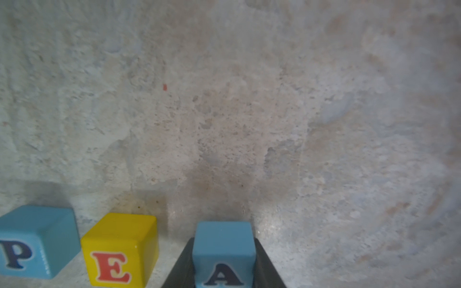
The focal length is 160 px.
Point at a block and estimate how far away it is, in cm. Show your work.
Location: (224, 247)
Opposite edges: (192, 254), (256, 254)
Span in pixels = 256 − 192 = 64 px
True span ≈ 2.8 cm
Distance = focal length × true span ÷ span in pixels = 160 × 2.8 ÷ 64 = 7.0 cm
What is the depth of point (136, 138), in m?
0.078
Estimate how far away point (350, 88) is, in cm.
7.0
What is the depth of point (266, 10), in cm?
6.2
